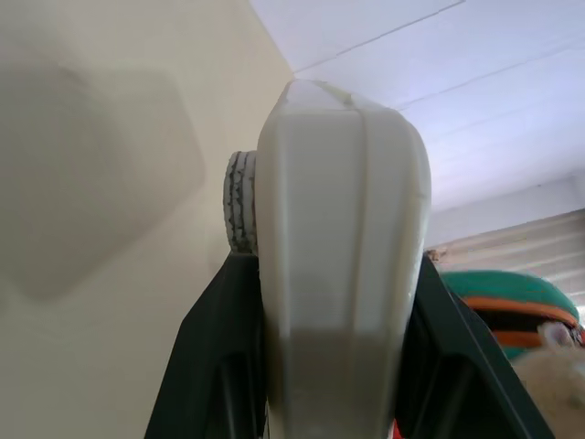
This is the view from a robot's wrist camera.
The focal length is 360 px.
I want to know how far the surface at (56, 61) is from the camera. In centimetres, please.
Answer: It's 13.0 centimetres away.
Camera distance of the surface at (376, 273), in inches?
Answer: Around 2.3 inches.
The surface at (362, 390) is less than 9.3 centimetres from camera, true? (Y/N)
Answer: Y.
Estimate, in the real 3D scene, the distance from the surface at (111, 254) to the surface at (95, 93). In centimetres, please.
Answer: Approximately 6.6 centimetres.
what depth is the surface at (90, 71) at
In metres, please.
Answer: It's roughly 0.145 metres from the lens.
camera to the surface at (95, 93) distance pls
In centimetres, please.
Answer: Around 14.4 centimetres.
